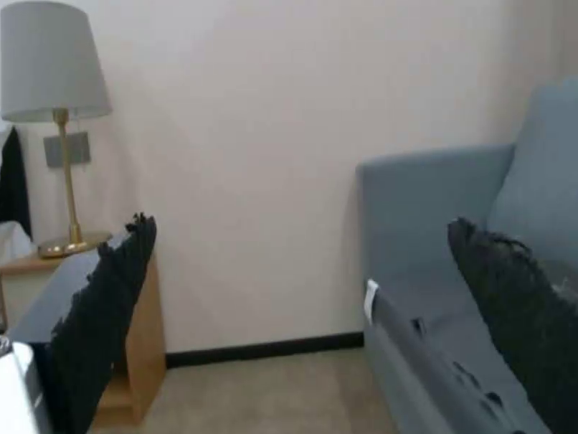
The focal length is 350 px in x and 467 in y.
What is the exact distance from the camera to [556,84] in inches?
42.39

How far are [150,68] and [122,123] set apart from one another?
0.195 m

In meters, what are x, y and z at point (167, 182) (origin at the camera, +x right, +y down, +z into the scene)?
(-0.486, -0.102, 1.365)

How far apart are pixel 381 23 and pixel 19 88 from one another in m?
1.219

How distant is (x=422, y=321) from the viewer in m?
0.757

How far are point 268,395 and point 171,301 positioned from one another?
50.4 centimetres

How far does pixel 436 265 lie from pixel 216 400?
824 millimetres

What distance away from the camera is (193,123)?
53.10 inches

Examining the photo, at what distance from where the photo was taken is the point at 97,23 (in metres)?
1.293

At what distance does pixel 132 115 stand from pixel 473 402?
1305 mm

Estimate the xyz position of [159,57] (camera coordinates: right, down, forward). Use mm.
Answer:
(-497, -456, 1319)

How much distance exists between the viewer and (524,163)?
107.5 cm

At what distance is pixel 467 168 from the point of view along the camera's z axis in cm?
121.7

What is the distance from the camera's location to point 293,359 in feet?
4.568

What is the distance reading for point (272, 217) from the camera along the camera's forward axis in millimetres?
1389

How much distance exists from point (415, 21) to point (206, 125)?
2.752 feet

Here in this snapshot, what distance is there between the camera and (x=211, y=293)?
140.2 centimetres

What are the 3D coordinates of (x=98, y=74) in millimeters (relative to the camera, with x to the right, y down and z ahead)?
(-638, -358, 1138)
